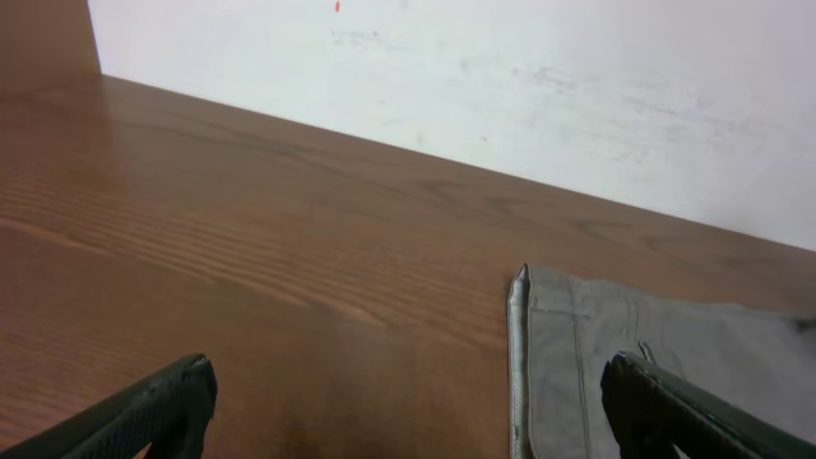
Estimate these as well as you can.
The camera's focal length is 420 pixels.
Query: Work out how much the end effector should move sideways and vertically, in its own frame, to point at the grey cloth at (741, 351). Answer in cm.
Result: You'd move 29.6 cm right and 18.6 cm down.
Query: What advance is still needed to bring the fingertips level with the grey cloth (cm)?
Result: Around 21.1 cm forward.
